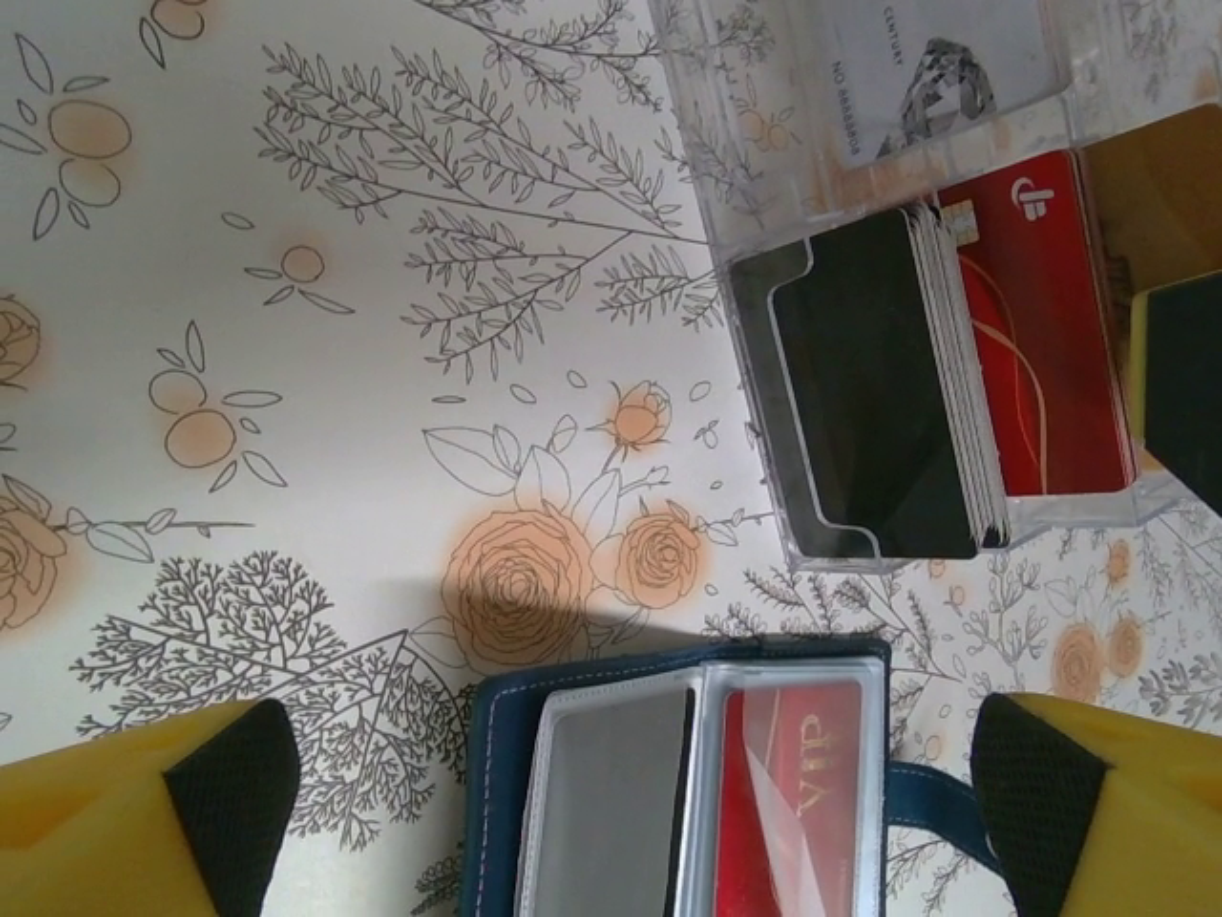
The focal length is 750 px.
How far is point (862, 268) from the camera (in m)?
0.187
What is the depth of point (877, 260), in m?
0.183
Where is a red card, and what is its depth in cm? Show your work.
Location: (1016, 218)
Opposite edges: (1005, 169), (1077, 491)
Size in pixels = √((1077 − 1005)² + (491 − 169)²) = 330 px
True size ≈ 8.4 cm
Depth = focal length × true size / size in pixels = 750 × 8.4 / 330 = 19.1 cm
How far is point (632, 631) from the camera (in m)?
0.200
